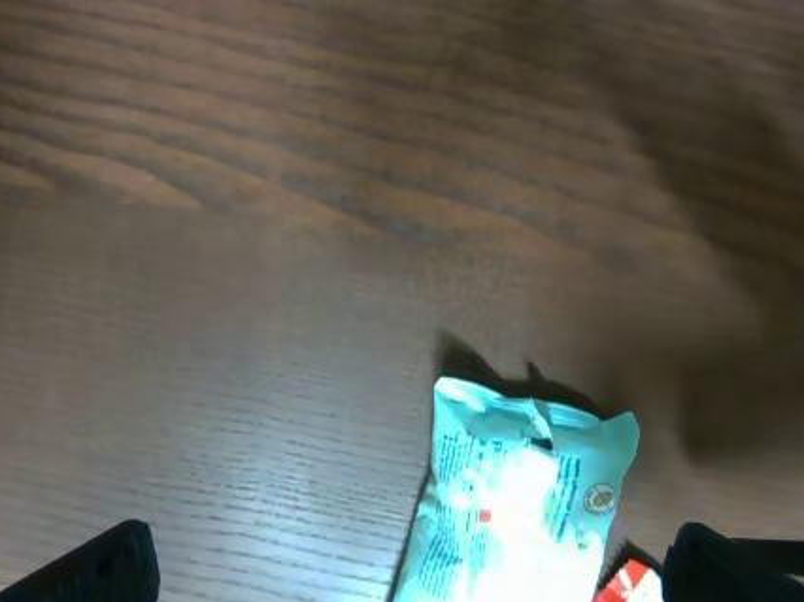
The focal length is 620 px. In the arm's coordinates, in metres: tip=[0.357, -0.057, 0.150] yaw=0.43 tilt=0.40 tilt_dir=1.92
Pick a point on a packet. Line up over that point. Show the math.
Packet: pixel (516, 519)
Spot straight below the gripper: (391, 400)
Error right in the image ≈ 0.048 m
Error up in the image ≈ -0.042 m
Image right, in the arm's axes = (cos(yaw), sin(yaw)) = (cos(0.43), sin(0.43)) = (0.909, 0.417)
Image up, in the arm's axes = (-sin(yaw), cos(yaw)) = (-0.417, 0.909)
Move = error right * image right + error up * image up = 0.048 * (0.909, 0.417) + (-0.042) * (-0.417, 0.909) = (0.061, -0.018) m
Target = tip + move = (0.357, -0.057) + (0.061, -0.018) = (0.418, -0.075) m
Length of the move = sqrt(0.061^2 + (-0.018)^2) = 0.064 m
Lined up already (within 0.02 m)? 0.064 >= 0.02, so no
